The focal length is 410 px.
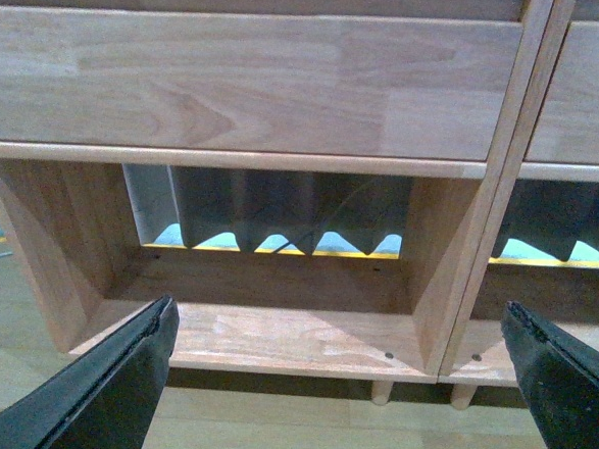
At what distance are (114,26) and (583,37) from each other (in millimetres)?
420

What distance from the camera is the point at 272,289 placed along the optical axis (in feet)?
2.660

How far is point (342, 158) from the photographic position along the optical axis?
42.5 centimetres

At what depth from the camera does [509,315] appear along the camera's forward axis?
9.8 centimetres

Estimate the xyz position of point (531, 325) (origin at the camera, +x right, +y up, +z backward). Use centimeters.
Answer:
(5.2, -2.3, -9.0)

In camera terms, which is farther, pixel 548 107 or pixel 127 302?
pixel 127 302

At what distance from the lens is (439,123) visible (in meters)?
0.401

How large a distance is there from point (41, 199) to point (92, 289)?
21.4 centimetres

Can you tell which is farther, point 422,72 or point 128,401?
point 422,72

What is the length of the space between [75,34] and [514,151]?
0.442 m

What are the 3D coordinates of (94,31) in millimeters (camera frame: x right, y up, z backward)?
(-190, 179, -376)

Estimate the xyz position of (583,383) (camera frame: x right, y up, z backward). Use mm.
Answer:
(53, -30, -75)

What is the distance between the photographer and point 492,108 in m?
0.390

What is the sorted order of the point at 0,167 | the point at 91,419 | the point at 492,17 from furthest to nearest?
the point at 0,167
the point at 492,17
the point at 91,419

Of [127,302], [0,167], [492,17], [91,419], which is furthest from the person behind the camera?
[127,302]

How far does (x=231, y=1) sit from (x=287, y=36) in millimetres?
60

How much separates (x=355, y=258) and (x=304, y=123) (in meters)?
0.518

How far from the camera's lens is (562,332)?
86mm

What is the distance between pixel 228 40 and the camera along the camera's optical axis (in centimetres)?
37.1

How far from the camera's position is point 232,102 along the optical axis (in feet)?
1.318

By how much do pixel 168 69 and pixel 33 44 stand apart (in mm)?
131

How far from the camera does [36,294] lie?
567mm

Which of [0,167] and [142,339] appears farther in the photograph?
[0,167]
